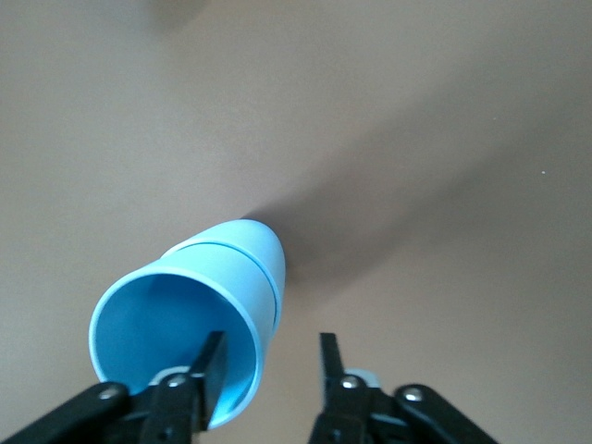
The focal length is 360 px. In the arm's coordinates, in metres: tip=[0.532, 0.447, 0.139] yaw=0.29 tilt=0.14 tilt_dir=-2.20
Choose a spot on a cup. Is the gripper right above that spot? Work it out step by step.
Cup: at (218, 281)
Going straight down, the gripper lands at: (274, 353)
Gap right in the image ≈ -0.021 m
Gap up in the image ≈ 0.037 m
Image right, in the arm's axes = (cos(yaw), sin(yaw)) = (cos(0.29), sin(0.29)) = (0.958, 0.286)
Image up, in the arm's axes = (-sin(yaw), cos(yaw)) = (-0.286, 0.958)
Move = gap right × image right + gap up × image up = -0.021 × (0.958, 0.286) + 0.037 × (-0.286, 0.958) = (-0.031, 0.029) m
Goal = tip + move = (0.532, 0.447) + (-0.031, 0.029) = (0.501, 0.476) m
Length of the move = √((-0.031)² + 0.029²) = 0.042 m
Lined up (within 0.02 m)? 0.042 ≥ 0.02, so no
